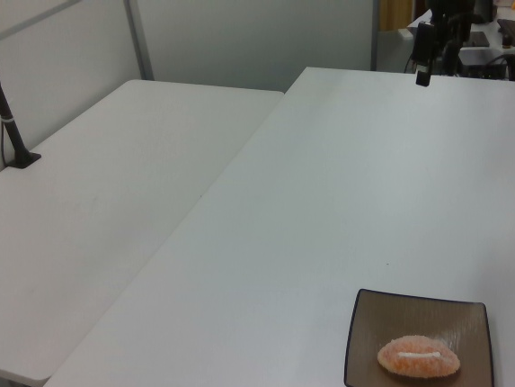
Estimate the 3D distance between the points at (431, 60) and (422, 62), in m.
0.023
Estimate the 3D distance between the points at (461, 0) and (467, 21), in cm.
9.6
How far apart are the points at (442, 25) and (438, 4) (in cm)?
3.2
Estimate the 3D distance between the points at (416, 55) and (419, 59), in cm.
1.1
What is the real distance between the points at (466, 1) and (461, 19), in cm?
6.6
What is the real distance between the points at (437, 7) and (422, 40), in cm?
5.4
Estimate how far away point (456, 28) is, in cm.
88.4
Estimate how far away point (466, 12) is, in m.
0.841
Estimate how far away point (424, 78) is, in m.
0.893
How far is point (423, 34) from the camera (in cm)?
84.4
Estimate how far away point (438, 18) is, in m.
0.850
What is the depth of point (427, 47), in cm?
84.6
